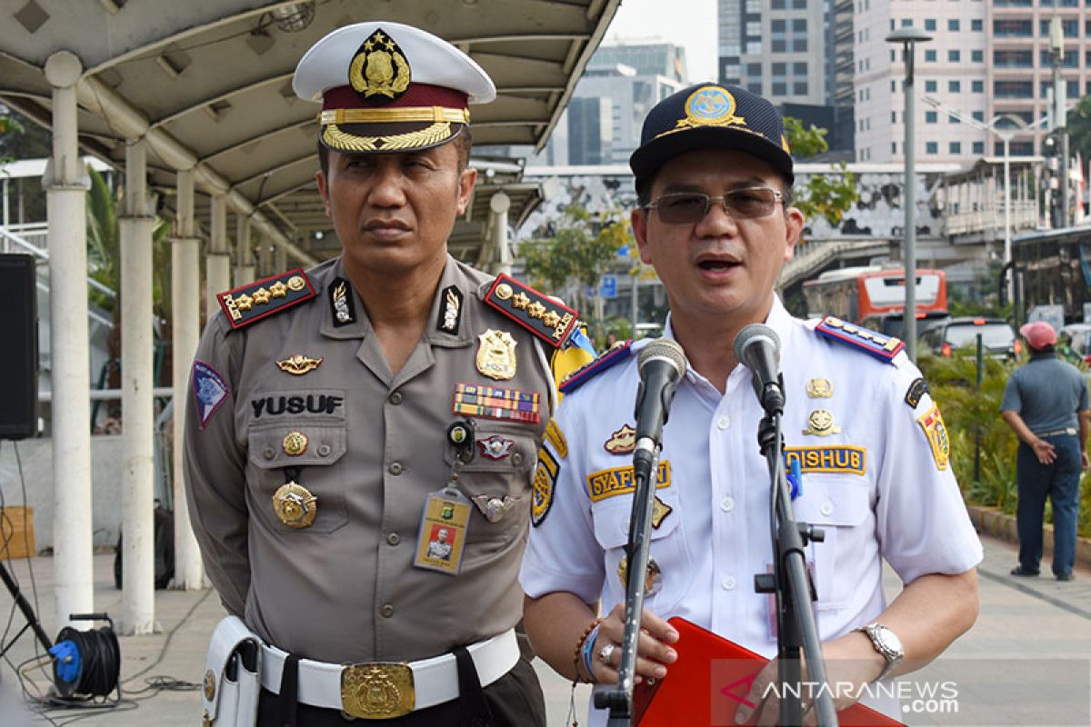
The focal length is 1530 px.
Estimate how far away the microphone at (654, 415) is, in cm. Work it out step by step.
Opposite edges: (656, 339), (649, 475)
True size across the line of sight: about 20.7 cm
Size in pixels = sqrt((656 - 649)^2 + (475 - 339)^2) = 136 px
Depth = focal length * true size / size in pixels = 1530 * 20.7 / 136 = 232.9 cm
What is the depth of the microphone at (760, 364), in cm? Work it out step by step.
Opposite edges: (761, 324), (769, 416)
True size across the line of sight: about 14.2 cm
Size in pixels = sqrt((769 - 761)^2 + (416 - 324)^2) = 92 px
Depth = focal length * true size / size in pixels = 1530 * 14.2 / 92 = 236.2 cm
